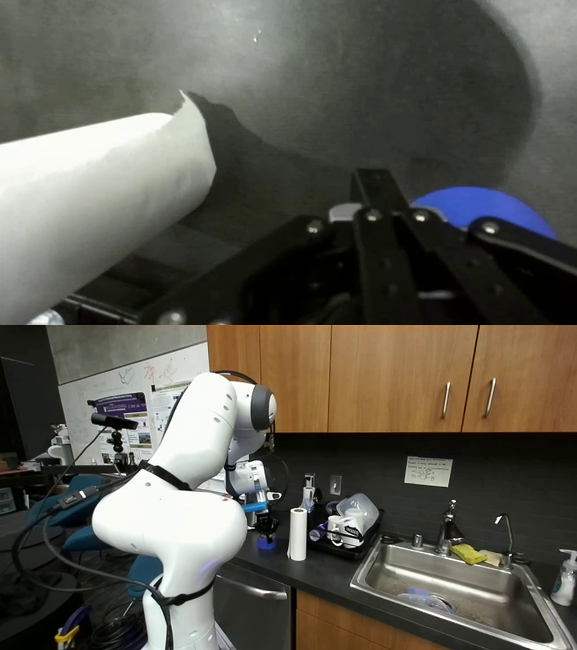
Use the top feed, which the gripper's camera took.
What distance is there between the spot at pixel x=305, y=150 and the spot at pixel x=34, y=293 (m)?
distance from the spot at pixel x=305, y=150 to the spot at pixel x=34, y=293 is roughly 0.132 m
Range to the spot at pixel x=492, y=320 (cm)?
The distance from the camera to the spot at pixel x=492, y=320 is 7.7 cm.
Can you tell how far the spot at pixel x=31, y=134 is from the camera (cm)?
Looking through the camera, the spot at pixel x=31, y=134 is about 27.3 cm away.
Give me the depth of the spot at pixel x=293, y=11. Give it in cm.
From the viewpoint of this photo, the spot at pixel x=293, y=11 is 20.3 cm away.
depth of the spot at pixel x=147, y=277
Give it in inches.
Measured from the camera, the spot at pixel x=147, y=277 is 10.7 in away.
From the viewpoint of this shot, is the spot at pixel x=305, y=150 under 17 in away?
yes
